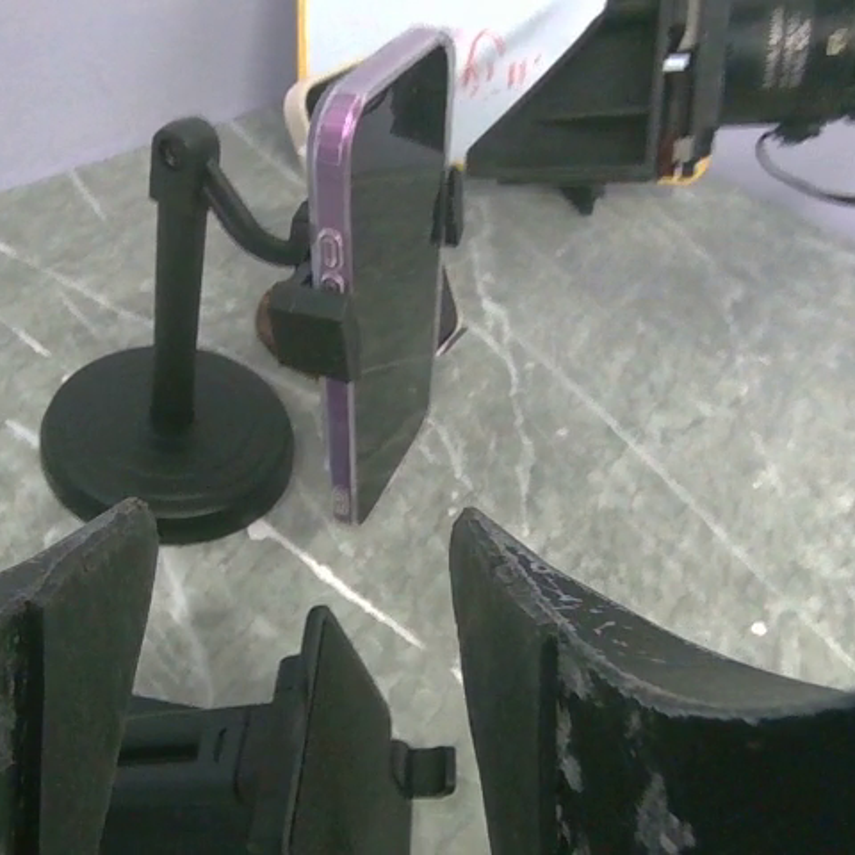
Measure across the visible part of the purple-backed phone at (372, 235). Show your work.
Actual span ≈ 14.6 cm
Opposite edges: (357, 523), (383, 46)
Span in the image = √((383 - 357)² + (523 - 46)²) = 478 px
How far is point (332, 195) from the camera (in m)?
0.18
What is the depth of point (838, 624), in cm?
35.1
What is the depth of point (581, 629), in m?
0.09
